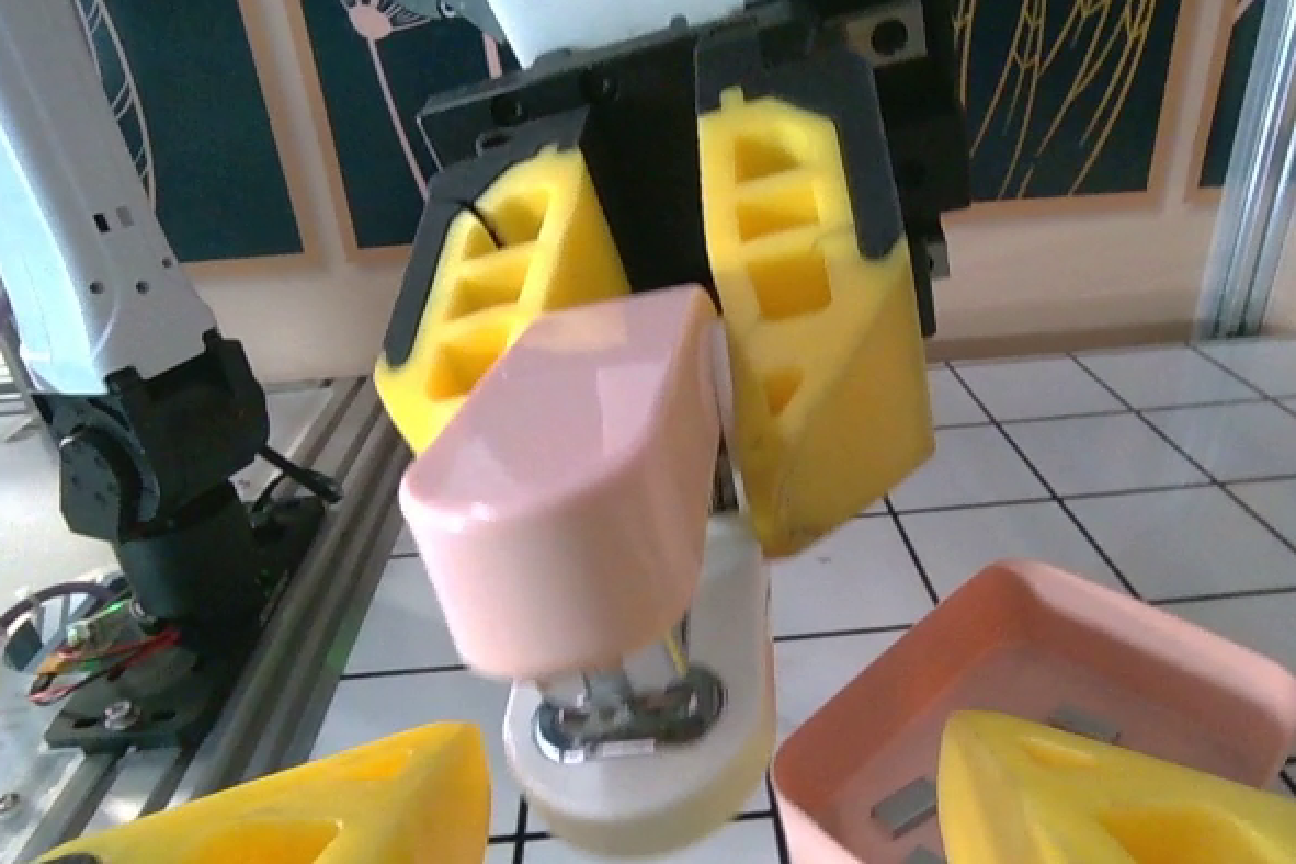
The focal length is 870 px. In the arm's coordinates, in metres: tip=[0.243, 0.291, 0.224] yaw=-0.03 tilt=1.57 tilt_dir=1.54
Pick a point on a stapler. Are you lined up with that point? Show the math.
Stapler: pixel (571, 487)
Spot straight below the gripper: (709, 763)
Error right in the picture ≈ -0.010 m
Error up in the picture ≈ -0.013 m, after correcting for the viewing angle (in raw pixels, the point is above the landing spot)
Picture right, in the arm's axes = (cos(yaw), sin(yaw)) = (cos(-0.03), sin(-0.03)) = (1.000, -0.030)
Picture up, in the arm's axes = (-sin(yaw), cos(yaw)) = (0.030, 1.000)
Move = error right × picture right + error up × picture up = -0.010 × (1.000, -0.030) + (-0.013) × (0.030, 1.000) = (-0.010, -0.013) m
Goal = tip + move = (0.243, 0.291) + (-0.010, -0.013) = (0.233, 0.278) m
Length of the move = √((-0.010)² + (-0.013)²) = 0.016 m
Lined up (within 0.02 m)? 0.016 < 0.02, so yes
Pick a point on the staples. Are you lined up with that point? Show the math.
Staples: pixel (904, 803)
Spot straight below the gripper: (709, 763)
Error right in the picture ≈ 0.075 m
Error up in the picture ≈ 0.169 m, after correcting for the viewing angle (in raw pixels, the point is below the landing spot)
Picture right, in the arm's axes = (cos(yaw), sin(yaw)) = (cos(-0.03), sin(-0.03)) = (1.000, -0.030)
Picture up, in the arm's axes = (-sin(yaw), cos(yaw)) = (0.030, 1.000)
Move = error right × picture right + error up × picture up = 0.075 × (1.000, -0.030) + 0.169 × (0.030, 1.000) = (0.080, 0.167) m
Goal = tip + move = (0.243, 0.291) + (0.080, 0.167) = (0.323, 0.458) m
Length of the move = √(0.080² + 0.167²) = 0.185 m
Lined up (within 0.02 m)? 0.185 ≥ 0.02, so no
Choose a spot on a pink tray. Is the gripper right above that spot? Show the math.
Pink tray: pixel (1218, 676)
Spot straight below the gripper: (709, 763)
Error right in the picture ≈ 0.206 m
Error up in the picture ≈ 0.201 m
Picture right, in the arm's axes = (cos(yaw), sin(yaw)) = (cos(-0.03), sin(-0.03)) = (1.000, -0.030)
Picture up, in the arm's axes = (-sin(yaw), cos(yaw)) = (0.030, 1.000)
Move = error right × picture right + error up × picture up = 0.206 × (1.000, -0.030) + 0.201 × (0.030, 1.000) = (0.212, 0.195) m
Goal = tip + move = (0.243, 0.291) + (0.212, 0.195) = (0.455, 0.486) m
Length of the move = √(0.212² + 0.195²) = 0.288 m
Lined up (within 0.02 m)? 0.288 ≥ 0.02, so no
